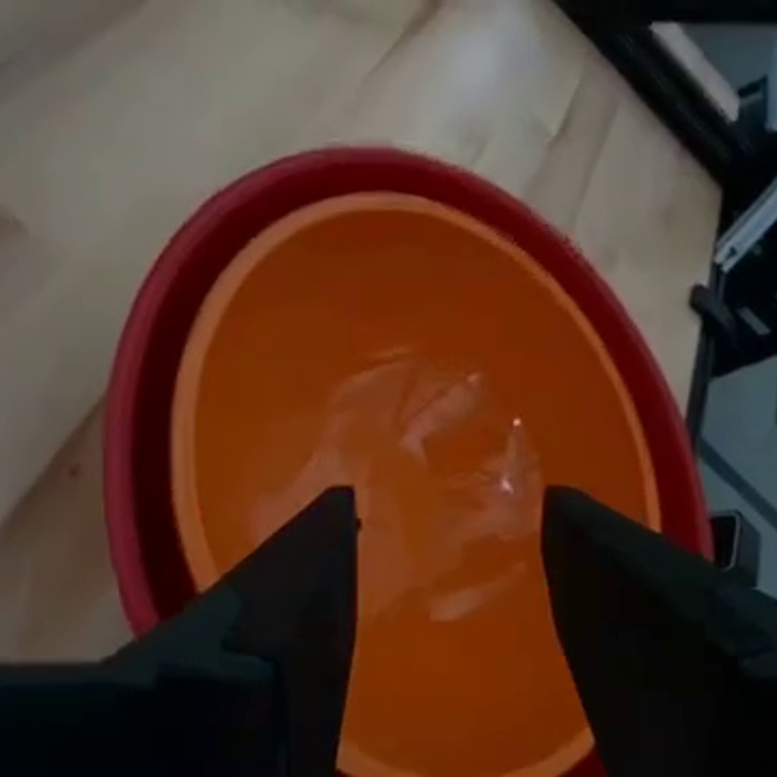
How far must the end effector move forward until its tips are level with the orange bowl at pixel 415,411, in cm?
20.4
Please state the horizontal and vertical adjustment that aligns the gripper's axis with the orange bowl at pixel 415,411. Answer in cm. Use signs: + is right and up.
-0.3, -6.1
